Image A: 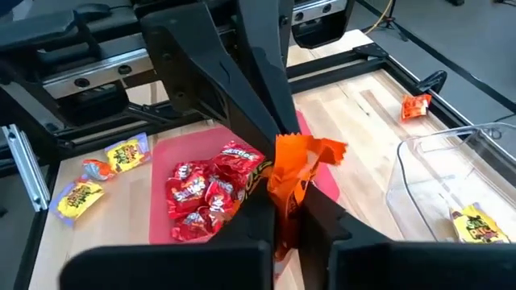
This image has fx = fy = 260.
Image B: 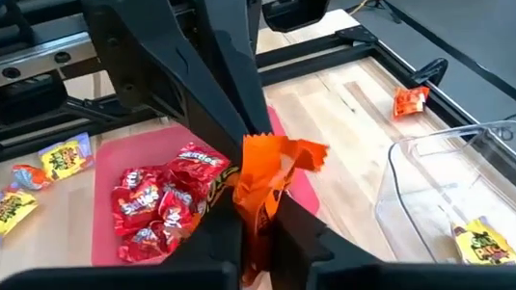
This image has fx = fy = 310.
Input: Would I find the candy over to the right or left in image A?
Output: left
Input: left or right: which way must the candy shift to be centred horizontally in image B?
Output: right
